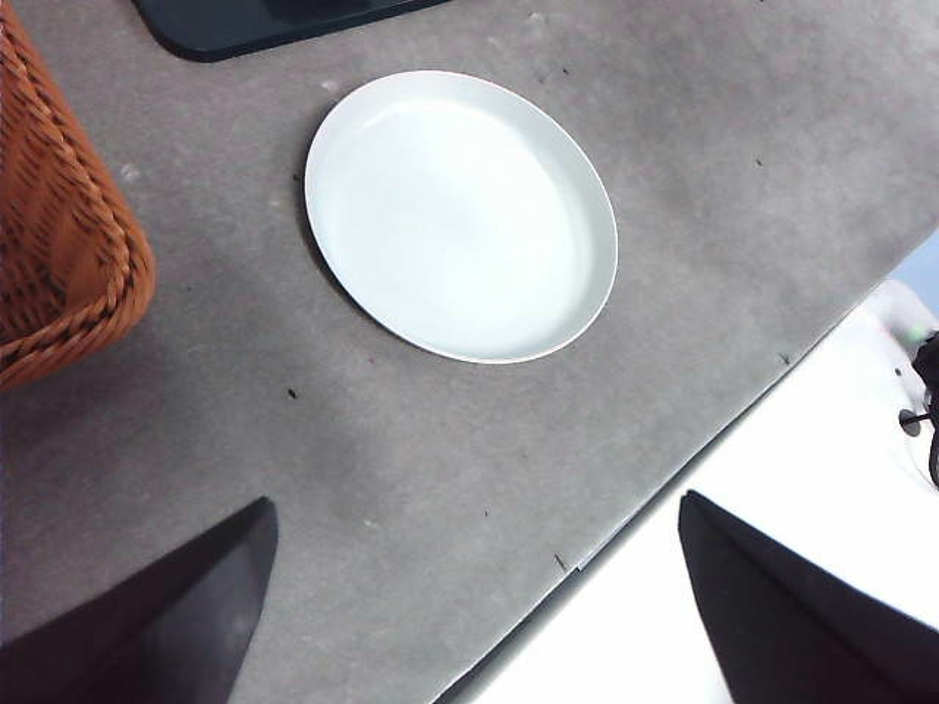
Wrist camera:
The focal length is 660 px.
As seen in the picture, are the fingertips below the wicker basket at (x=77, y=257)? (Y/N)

Y.

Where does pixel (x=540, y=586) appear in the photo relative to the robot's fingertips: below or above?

Below.

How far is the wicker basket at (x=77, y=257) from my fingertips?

9.2 inches.

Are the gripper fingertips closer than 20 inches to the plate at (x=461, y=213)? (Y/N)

Y.

